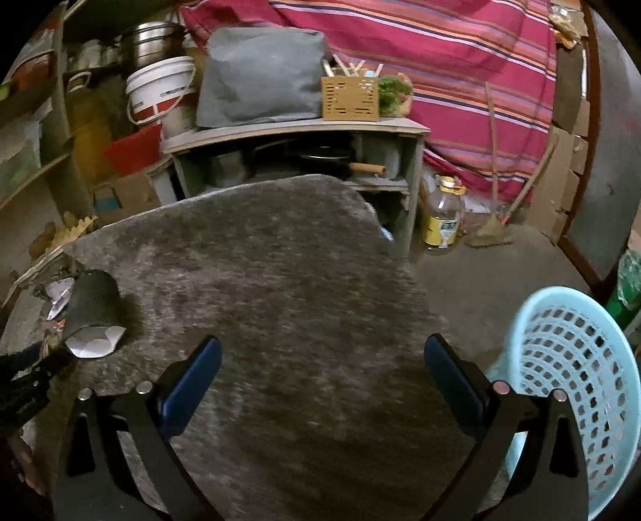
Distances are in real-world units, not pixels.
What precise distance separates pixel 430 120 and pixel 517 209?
2.548ft

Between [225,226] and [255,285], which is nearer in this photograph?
[255,285]

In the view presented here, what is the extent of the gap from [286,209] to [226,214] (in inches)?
3.40

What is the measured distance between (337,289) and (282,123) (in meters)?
0.598

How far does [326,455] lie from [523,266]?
1281 mm

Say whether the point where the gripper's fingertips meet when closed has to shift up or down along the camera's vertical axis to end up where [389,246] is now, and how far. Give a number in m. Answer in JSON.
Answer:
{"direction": "up", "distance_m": 0.054}

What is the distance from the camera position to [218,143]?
0.711 m

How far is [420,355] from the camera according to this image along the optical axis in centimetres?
14.9

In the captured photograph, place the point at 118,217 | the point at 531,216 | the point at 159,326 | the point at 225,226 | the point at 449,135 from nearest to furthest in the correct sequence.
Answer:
the point at 159,326
the point at 225,226
the point at 118,217
the point at 449,135
the point at 531,216

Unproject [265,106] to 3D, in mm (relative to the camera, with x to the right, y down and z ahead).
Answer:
(-167, -471, 621)

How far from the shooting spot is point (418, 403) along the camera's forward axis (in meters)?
0.124

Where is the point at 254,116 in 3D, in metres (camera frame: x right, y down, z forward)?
(-0.208, -0.460, 0.655)

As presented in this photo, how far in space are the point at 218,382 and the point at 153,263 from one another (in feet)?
0.617

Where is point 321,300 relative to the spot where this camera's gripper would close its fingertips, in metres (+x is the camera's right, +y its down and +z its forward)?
(-0.001, -0.008, 0.064)

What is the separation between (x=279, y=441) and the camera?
0.115 meters

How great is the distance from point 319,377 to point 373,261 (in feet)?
0.385

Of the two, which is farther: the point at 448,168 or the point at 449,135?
the point at 448,168

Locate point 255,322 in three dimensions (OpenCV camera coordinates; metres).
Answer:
(-0.051, 0.045, 0.182)

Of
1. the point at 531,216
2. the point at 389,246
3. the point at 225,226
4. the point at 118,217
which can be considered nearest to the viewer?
the point at 389,246

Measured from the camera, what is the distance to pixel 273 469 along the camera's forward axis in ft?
0.331

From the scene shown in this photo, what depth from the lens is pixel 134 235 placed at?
0.294 metres

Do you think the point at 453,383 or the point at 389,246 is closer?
the point at 453,383

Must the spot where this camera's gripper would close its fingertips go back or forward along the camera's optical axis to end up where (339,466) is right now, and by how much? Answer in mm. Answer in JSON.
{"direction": "back", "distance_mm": 28}

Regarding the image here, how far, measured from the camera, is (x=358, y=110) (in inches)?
22.37

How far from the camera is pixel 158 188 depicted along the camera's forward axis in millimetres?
559

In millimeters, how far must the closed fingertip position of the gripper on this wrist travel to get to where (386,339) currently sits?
58

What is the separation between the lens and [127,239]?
289 mm
